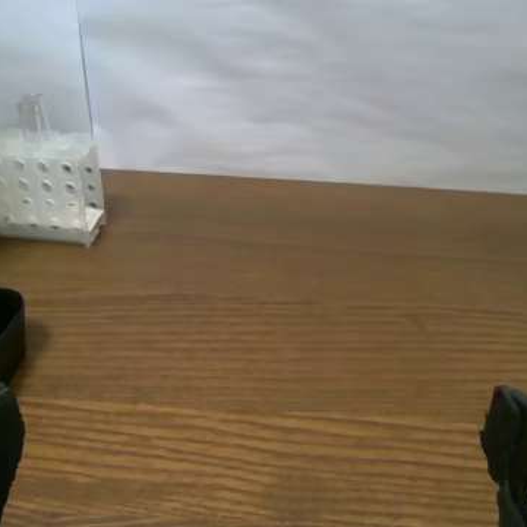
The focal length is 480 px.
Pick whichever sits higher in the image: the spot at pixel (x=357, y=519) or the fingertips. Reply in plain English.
In the image, the fingertips appear higher than the spot at pixel (x=357, y=519).

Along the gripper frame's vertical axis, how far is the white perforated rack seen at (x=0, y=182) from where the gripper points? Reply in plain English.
It's 6.4 cm down in the gripper's frame.

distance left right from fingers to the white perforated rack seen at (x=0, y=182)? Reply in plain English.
My estimate is 23.6 cm left.

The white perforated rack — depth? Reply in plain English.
43.8 cm or so.

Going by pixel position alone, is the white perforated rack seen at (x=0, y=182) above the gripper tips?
Yes.

